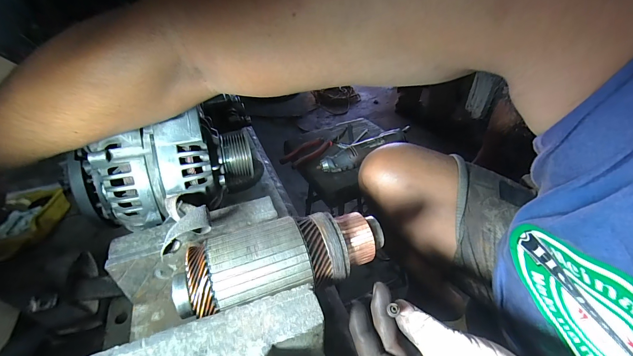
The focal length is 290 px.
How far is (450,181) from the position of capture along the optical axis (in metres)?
0.43

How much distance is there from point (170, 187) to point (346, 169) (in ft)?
1.22

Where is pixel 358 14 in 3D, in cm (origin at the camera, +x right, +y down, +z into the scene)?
(2.2, -8.7, 15.3)

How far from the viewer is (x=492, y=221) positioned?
16.51 inches

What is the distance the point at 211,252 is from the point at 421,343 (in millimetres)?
178

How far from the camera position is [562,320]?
0.25 meters

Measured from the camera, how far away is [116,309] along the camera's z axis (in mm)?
281

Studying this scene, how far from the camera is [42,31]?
1229mm

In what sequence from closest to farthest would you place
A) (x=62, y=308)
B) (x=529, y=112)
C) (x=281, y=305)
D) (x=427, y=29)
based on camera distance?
(x=427, y=29), (x=529, y=112), (x=281, y=305), (x=62, y=308)

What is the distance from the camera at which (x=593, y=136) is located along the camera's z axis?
0.510 ft

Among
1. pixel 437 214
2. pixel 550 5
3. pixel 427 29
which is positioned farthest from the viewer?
pixel 437 214

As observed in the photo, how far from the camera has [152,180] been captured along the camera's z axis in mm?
291

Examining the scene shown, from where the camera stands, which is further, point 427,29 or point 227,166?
point 227,166

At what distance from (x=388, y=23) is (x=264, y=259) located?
0.569 ft

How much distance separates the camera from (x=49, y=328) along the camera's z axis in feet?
0.85

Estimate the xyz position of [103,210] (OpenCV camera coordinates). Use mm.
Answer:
(-224, 34, 303)

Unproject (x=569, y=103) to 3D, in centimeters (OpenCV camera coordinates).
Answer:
(12.9, -3.8, 14.7)

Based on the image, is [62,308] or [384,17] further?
[62,308]

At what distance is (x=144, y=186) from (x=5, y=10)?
1517 millimetres

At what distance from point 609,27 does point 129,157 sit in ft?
1.13

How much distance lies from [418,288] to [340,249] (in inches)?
22.04

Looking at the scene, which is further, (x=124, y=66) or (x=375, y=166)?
(x=375, y=166)

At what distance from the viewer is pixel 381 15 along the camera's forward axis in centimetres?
14.7
